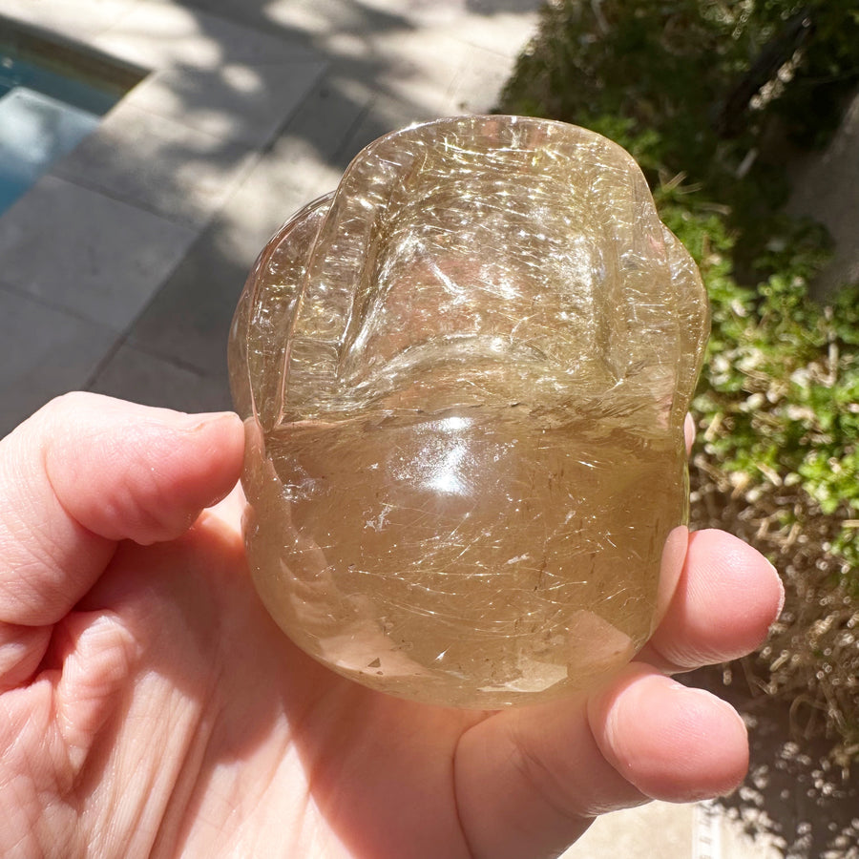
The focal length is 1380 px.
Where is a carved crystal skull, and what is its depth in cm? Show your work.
Location: (469, 412)
Edges: (445, 703), (497, 116)
Apparent size = √((497 - 445)² + (703 - 116)²) = 589 px
Physical size ≈ 7.2 cm
Depth = focal length · physical size / apparent size = 1380 · 7.2 / 589 = 16.9 cm
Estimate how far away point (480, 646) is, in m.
0.160
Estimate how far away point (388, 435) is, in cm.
16.3
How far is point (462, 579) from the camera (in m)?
0.158
